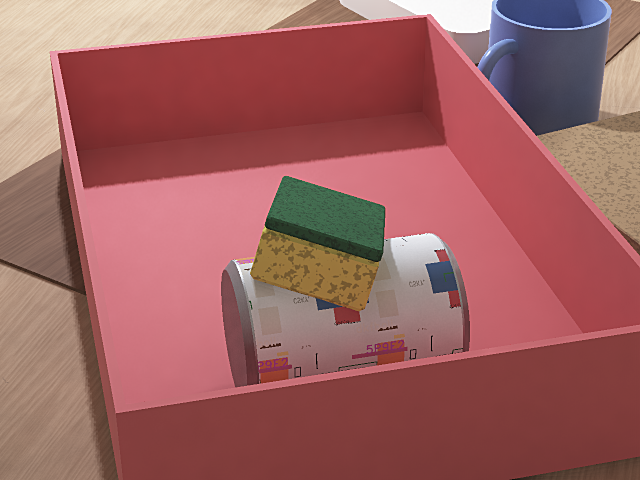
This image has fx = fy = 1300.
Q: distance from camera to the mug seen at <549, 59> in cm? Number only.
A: 85.6
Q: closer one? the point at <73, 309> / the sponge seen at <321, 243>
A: sponge seen at <321, 243>
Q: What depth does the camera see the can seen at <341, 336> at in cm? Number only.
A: 60.6
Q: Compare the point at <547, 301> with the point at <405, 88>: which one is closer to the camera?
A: point at <547, 301>
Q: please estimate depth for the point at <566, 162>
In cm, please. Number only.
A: 80.4
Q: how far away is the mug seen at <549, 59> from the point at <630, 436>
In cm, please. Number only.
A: 32.6
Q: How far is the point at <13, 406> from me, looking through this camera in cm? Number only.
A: 65.4
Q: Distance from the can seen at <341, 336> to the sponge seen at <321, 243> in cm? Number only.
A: 4.5
